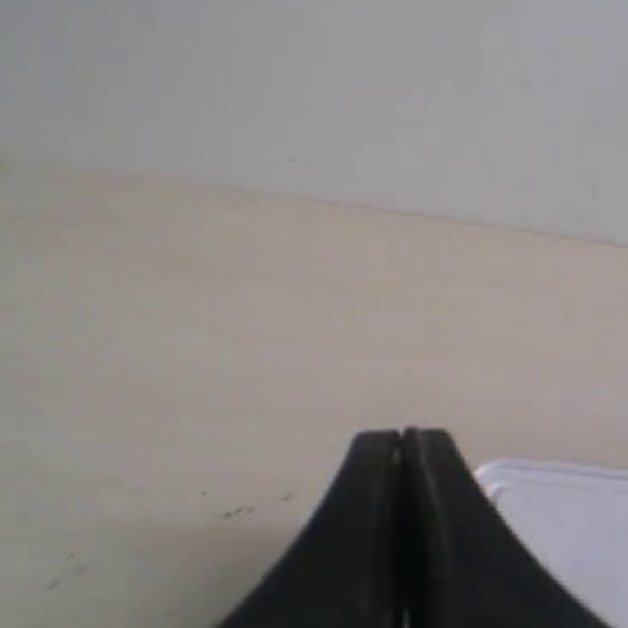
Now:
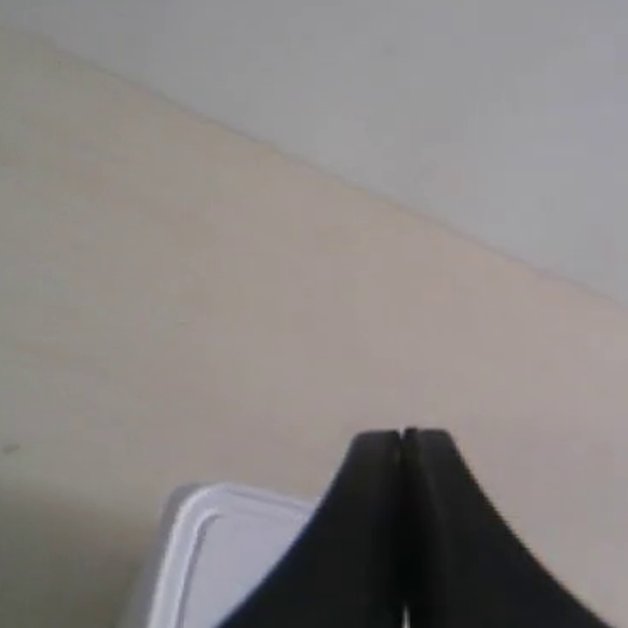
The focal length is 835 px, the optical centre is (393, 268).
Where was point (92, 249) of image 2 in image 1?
[317, 326]
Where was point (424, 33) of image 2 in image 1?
[555, 50]
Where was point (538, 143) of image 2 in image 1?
out of view
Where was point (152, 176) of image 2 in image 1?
[348, 260]
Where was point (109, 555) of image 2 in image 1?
hidden
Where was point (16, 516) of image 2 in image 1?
hidden
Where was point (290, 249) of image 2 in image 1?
[494, 289]
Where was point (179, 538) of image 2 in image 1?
hidden
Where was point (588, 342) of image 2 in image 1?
out of view
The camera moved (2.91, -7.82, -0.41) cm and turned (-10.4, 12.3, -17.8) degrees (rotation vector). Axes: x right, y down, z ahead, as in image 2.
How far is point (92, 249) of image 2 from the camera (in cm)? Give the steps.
Match in image 1: (317, 326)
Lens distortion: small
Corrected for the turn = (317, 326) rotated by (10.4, -12.3, 17.8) degrees = (140, 119)
Parallax in y = 119 − 249 = -130 px
Pixels from centre = 119 − 268 = -149 px
Depth = (focal length × move down − pixels from centre × move ahead) / parallax = (835 × (-7.82) − (-149) × (-0.41)) / (-130) = (-6529.7 − 61.09) / (-130) = -6590.79 / (-130) = 50.7 cm
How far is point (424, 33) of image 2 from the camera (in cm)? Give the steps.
Match in image 1: (555, 50)
Lens distortion: small
Corrected for the turn = (555, 50) rotated by (10.4, -12.3, 17.8) degrees = (465, -75)
Parallax in y = -75 − 33 = -108 px
Pixels from centre = -75 − 268 = -343 px
Depth = (focal length × move down − pixels from centre × move ahead) / parallax = (835 × (-7.82) − (-343) × (-0.41)) / (-108) = (-6529.7 − 140.63) / (-108) = -6670.33 / (-108) = 61.8 cm
